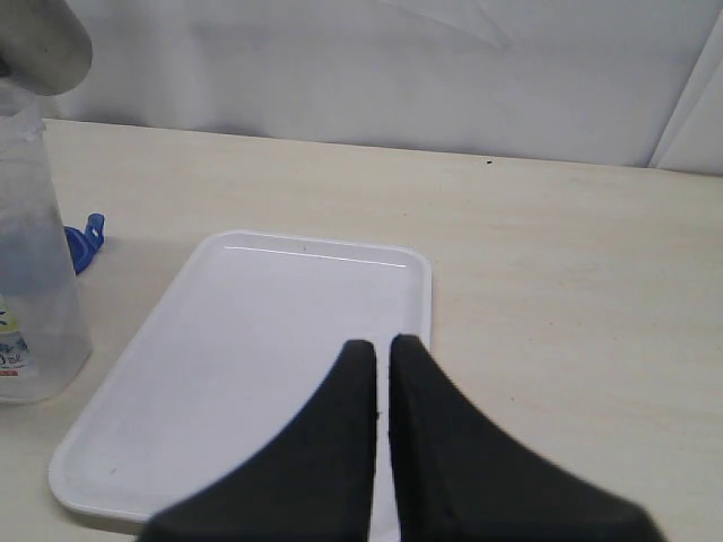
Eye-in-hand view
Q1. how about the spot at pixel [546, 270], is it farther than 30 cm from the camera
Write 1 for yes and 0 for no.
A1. 1

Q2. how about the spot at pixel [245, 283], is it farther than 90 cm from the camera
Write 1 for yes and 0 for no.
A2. 0

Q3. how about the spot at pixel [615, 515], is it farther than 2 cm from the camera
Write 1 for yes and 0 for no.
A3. 1

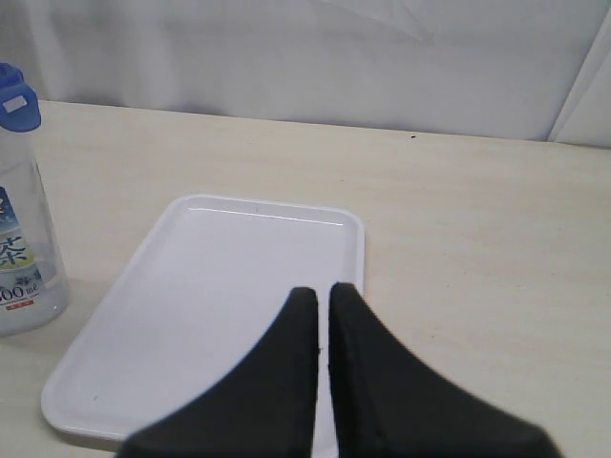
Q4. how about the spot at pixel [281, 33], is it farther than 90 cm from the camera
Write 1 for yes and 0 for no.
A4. 0

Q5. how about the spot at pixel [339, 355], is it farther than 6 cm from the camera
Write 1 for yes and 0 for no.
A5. 1

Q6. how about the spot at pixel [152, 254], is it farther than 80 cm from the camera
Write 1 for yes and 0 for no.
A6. 0

